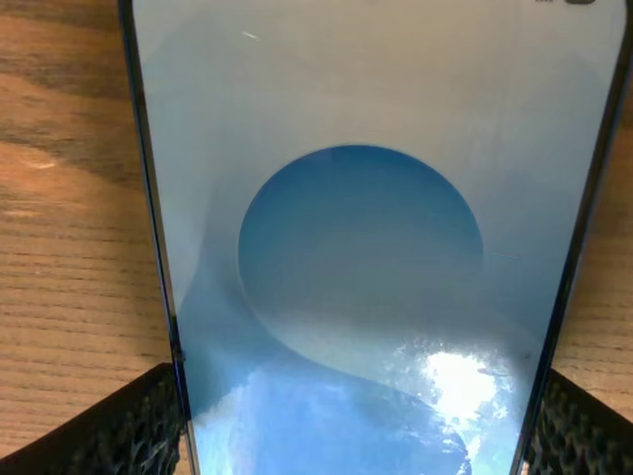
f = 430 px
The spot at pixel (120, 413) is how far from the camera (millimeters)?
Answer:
75
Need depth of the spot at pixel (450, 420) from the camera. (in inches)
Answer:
3.4
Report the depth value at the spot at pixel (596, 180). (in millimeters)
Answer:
70
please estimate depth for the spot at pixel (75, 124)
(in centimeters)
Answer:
8.3
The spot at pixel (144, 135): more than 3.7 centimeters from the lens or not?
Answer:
yep
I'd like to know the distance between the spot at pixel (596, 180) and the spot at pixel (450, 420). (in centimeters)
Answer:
5.5
